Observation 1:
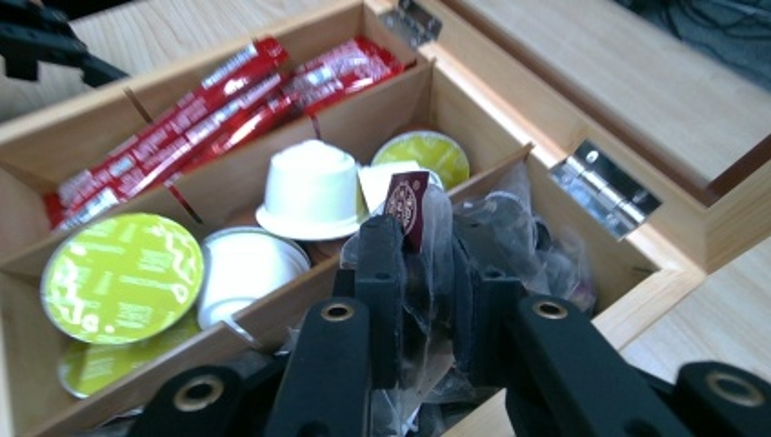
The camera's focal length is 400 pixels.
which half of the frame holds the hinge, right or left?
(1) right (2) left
1

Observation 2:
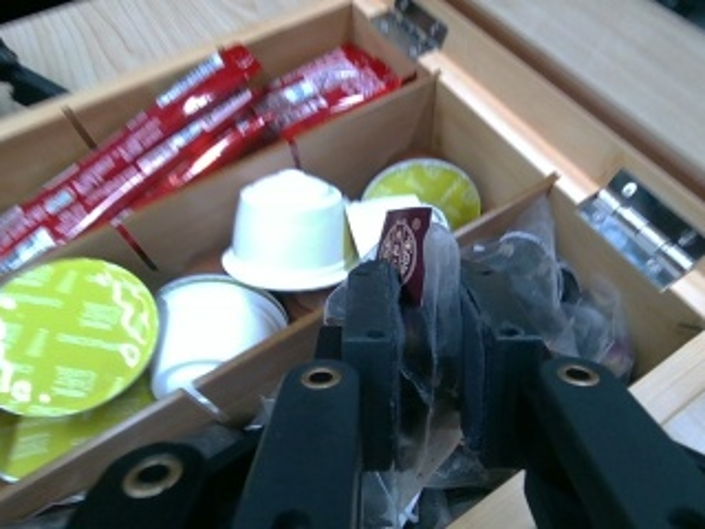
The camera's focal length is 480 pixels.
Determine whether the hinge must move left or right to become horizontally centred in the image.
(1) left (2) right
1

